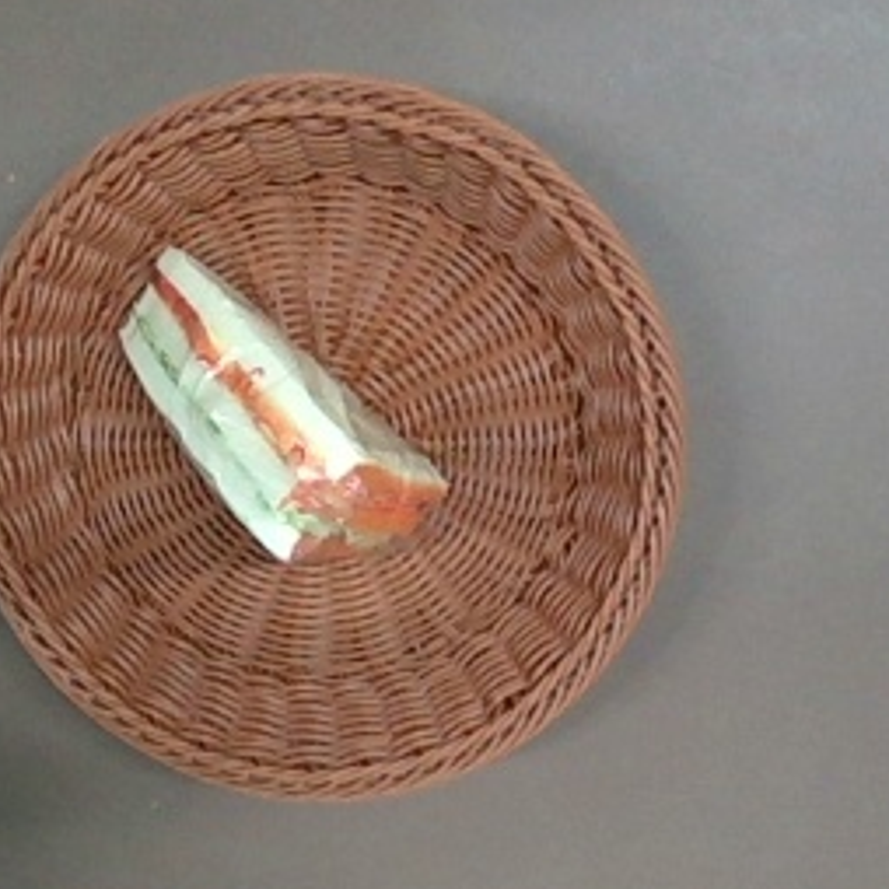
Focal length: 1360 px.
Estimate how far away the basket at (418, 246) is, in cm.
54.7
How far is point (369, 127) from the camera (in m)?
0.522
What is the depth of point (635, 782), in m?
0.623
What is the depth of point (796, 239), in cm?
57.4
